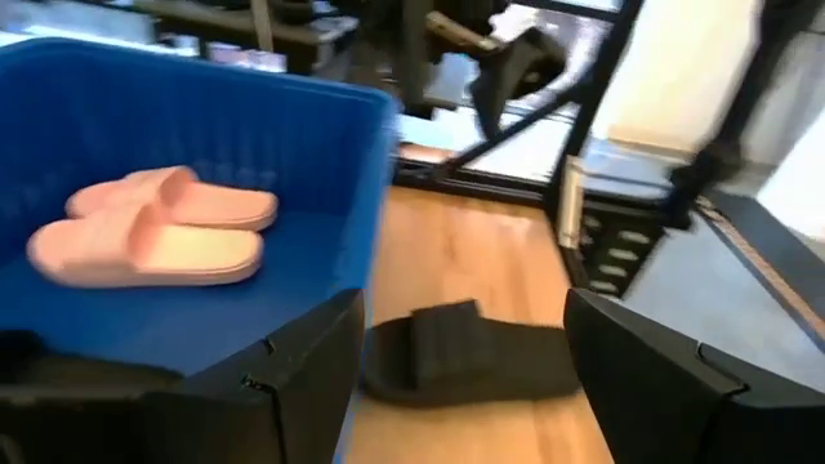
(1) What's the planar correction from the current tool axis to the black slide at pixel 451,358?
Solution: Right 2.3 centimetres / down 19.3 centimetres
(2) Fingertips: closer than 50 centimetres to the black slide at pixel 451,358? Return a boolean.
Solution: True
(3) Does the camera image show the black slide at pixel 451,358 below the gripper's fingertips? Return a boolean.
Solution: True
